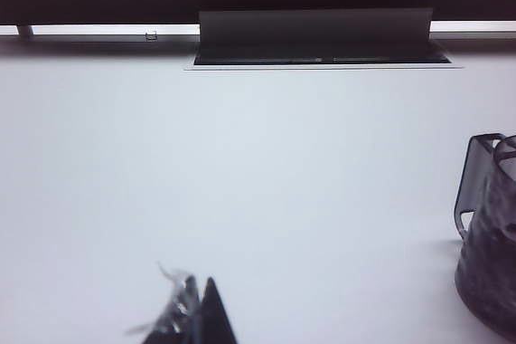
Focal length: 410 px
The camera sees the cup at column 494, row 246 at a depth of twenty-three centimetres.
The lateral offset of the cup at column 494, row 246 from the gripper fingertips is fifteen centimetres right.
